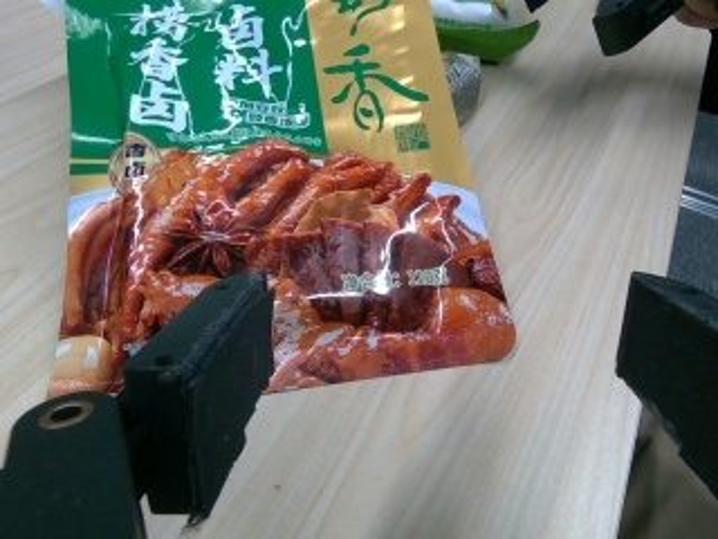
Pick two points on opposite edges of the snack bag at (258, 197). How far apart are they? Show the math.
True span ~ 15.7 cm
Opposite edges: (70, 197), (474, 197)
Span in pixels = 474 - 70 = 404 px
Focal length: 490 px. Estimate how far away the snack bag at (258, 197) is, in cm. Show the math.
Depth = focal length * true span / span in pixels = 490 * 15.7 / 404 = 19.0 cm
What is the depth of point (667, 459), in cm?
25.2
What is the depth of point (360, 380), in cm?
17.4
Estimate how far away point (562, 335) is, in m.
0.19
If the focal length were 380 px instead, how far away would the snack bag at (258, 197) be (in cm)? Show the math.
Depth = focal length * true span / span in pixels = 380 * 15.7 / 404 = 14.8 cm
